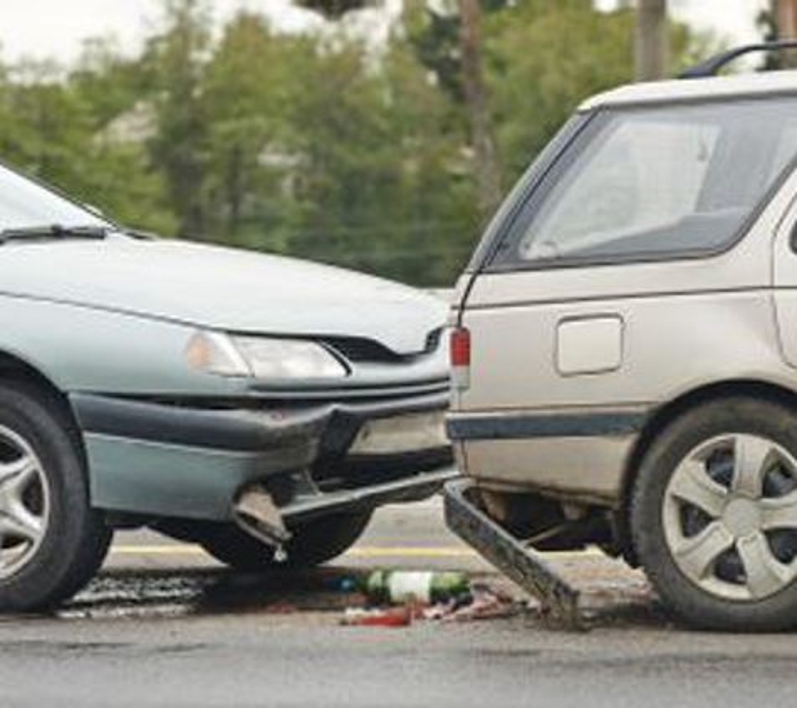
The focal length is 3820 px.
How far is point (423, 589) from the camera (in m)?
12.48
